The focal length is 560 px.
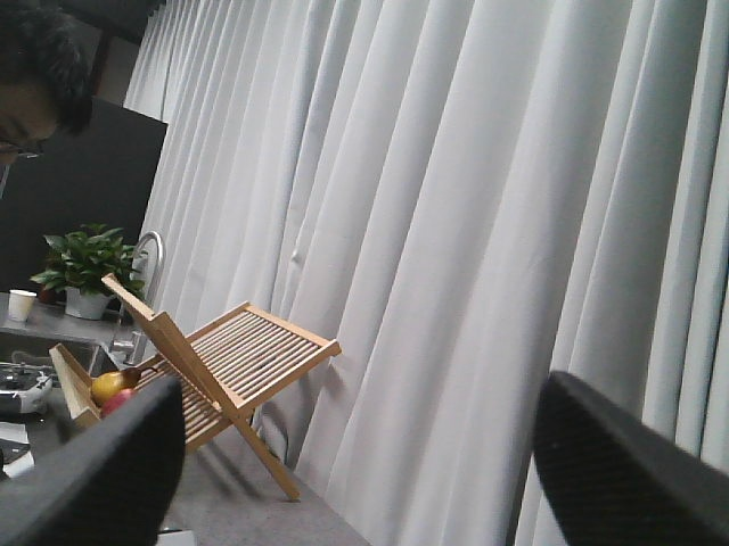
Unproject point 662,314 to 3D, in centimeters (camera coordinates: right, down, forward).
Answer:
(29.7, 5.4, 57.0)

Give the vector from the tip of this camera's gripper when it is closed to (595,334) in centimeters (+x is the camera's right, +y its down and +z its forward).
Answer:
(25.3, 5.1, 51.2)

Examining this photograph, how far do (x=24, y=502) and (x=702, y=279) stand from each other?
600mm

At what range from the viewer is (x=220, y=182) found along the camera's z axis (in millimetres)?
1899

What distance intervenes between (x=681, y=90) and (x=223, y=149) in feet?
5.116

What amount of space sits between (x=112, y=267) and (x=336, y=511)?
5.611ft

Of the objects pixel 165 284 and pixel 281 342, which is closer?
pixel 281 342

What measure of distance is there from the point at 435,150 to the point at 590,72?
0.259m

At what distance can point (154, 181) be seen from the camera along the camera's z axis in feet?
8.537

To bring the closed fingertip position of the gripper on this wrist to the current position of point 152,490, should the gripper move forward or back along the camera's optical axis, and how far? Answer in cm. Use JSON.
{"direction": "back", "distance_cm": 3.0}

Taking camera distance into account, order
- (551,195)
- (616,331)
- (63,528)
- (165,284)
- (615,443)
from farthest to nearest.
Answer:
(165,284), (551,195), (616,331), (615,443), (63,528)

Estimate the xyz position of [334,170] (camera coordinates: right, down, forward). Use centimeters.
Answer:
(-7.3, -19.1, 116.8)

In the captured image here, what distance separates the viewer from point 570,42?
73.5cm

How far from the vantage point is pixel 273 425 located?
3.831 ft

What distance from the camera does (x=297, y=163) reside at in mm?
1387

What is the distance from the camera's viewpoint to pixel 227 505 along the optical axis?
2.906ft

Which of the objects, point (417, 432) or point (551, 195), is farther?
point (417, 432)

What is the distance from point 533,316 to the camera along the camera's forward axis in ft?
2.352

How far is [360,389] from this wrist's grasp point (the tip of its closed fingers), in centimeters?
86.6

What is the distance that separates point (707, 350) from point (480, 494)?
0.329 m

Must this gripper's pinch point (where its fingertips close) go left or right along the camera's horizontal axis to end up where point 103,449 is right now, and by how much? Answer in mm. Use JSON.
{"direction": "left", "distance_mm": 40}

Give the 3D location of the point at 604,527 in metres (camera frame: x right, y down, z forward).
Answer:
(0.034, 0.039, 0.082)

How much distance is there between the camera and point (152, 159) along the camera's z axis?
102.81 inches

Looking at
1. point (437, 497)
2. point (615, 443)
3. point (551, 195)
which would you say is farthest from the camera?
point (437, 497)

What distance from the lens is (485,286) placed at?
0.798 meters

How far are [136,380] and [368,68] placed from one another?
784 mm

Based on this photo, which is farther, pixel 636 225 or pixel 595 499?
pixel 636 225
